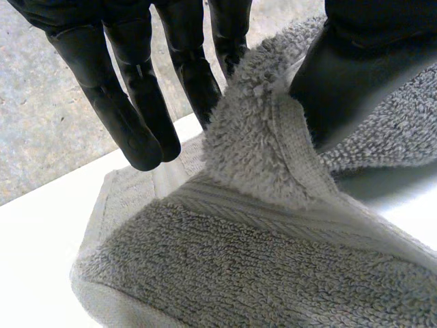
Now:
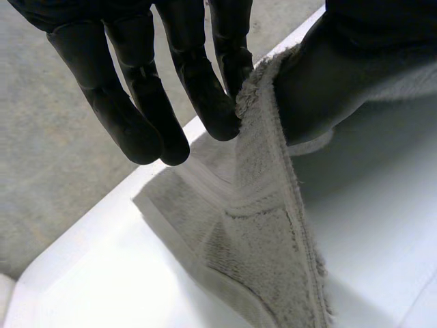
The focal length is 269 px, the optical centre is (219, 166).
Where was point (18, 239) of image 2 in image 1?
out of view
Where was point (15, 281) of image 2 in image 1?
out of view
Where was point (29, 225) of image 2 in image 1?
out of view
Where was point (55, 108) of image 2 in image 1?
out of view
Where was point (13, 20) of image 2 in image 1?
out of view
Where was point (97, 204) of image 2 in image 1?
[13, 201]
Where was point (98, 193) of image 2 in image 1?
[19, 189]
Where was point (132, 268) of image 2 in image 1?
out of view
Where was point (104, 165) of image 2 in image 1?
[34, 160]
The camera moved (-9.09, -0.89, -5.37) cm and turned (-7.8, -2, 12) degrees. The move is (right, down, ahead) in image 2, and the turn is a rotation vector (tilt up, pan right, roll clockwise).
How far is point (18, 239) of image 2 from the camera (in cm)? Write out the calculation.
Match in image 1: out of view, so can't triangulate
Estimated depth ≈ 52.7 cm
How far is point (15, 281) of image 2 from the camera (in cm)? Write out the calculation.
Match in image 1: out of view, so can't triangulate
Estimated depth ≈ 51.9 cm
